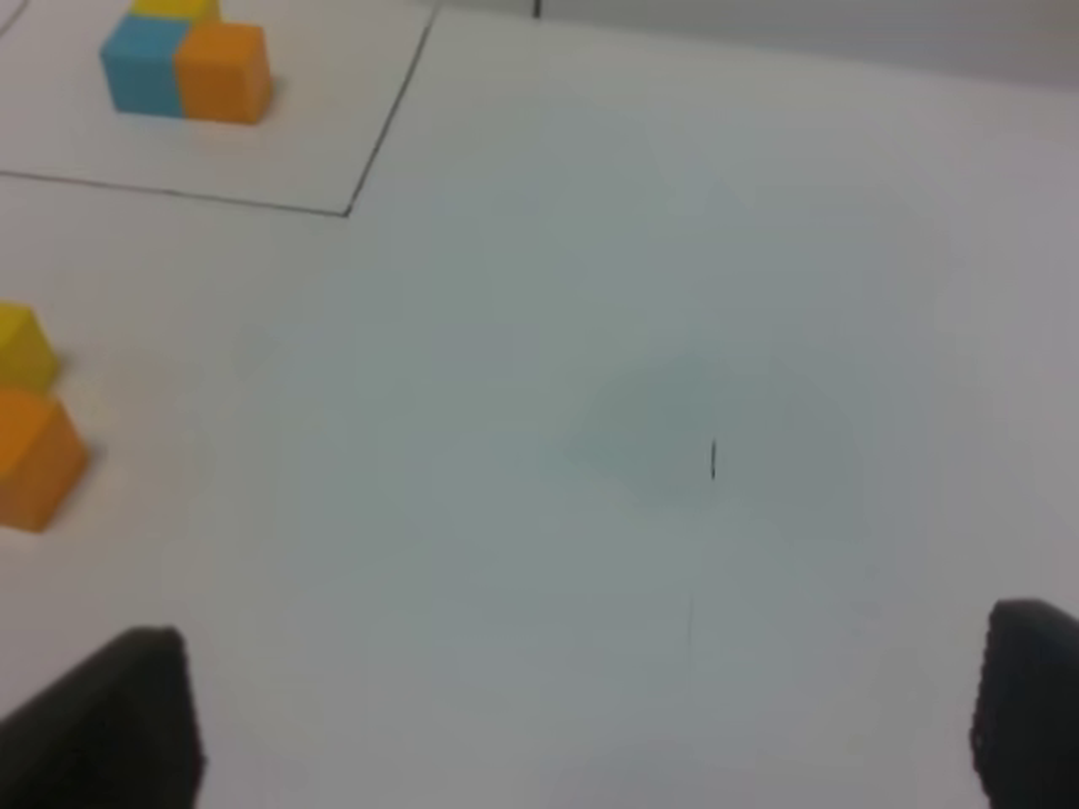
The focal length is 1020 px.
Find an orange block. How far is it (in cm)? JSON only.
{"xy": [42, 454], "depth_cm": 41.5}
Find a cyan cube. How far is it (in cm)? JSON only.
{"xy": [140, 49], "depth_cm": 58.4}
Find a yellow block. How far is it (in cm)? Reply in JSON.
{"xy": [27, 361], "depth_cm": 45.2}
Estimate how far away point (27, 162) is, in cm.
57.6
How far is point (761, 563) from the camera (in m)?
0.427
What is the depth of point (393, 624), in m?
0.402
